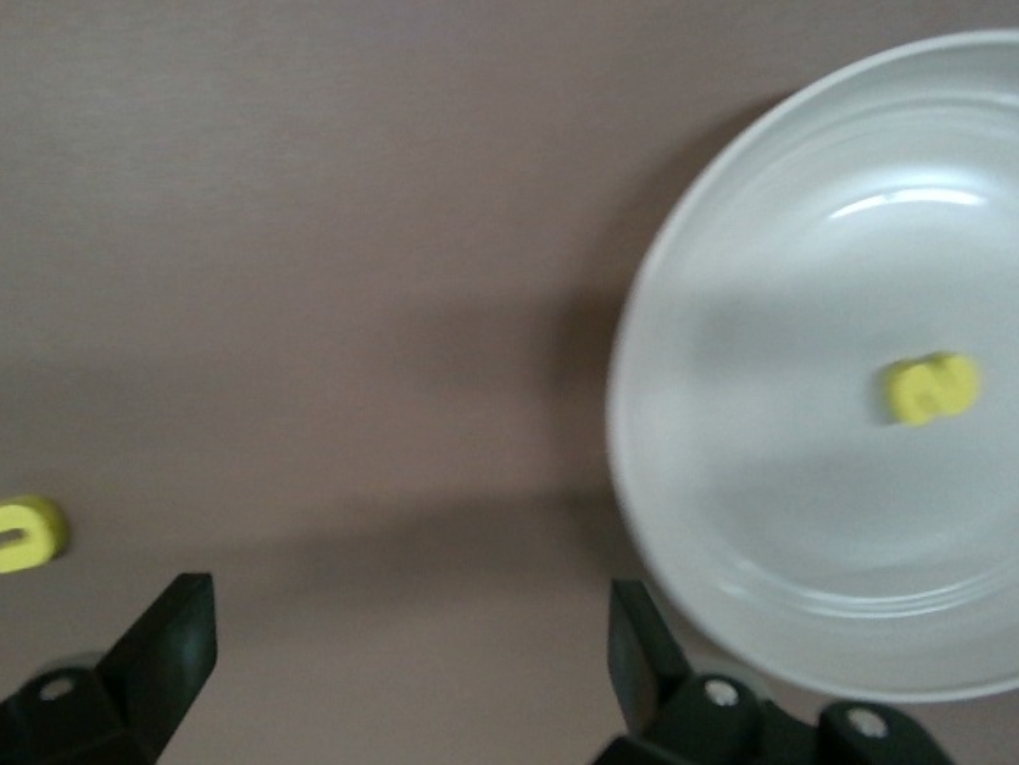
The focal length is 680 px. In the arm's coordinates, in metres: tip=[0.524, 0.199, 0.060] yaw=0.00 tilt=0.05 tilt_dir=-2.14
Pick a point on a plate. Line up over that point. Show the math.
Plate: at (814, 400)
Spot straight below the gripper: (433, 493)
Gap right in the image ≈ 0.123 m
Gap up in the image ≈ 0.032 m
Image right, in the arm's axes = (cos(yaw), sin(yaw)) = (cos(0.00), sin(0.00)) = (1.000, 0.000)
Image up, in the arm's axes = (-sin(yaw), cos(yaw)) = (0.000, 1.000)
Move = gap right × image right + gap up × image up = 0.123 × (1.000, 0.000) + 0.032 × (0.000, 1.000) = (0.123, 0.032) m
New position = tip + move = (0.524, 0.199) + (0.123, 0.032) = (0.647, 0.231) m
Length of the move = √(0.123² + 0.032²) = 0.127 m
Lined up already (within 0.02 m)? 0.127 ≥ 0.02, so no
